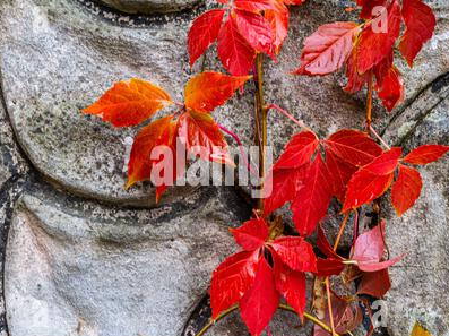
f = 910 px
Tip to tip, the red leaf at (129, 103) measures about 79 millimetres.
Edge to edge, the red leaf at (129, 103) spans 40 millimetres.
